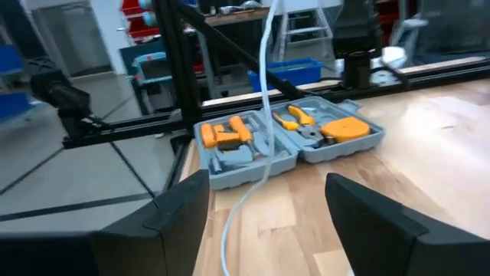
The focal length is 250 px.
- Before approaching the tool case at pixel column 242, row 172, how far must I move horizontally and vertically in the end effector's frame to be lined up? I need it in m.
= 0.016 left; 0.084 down
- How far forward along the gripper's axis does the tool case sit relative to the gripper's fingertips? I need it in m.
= 0.165
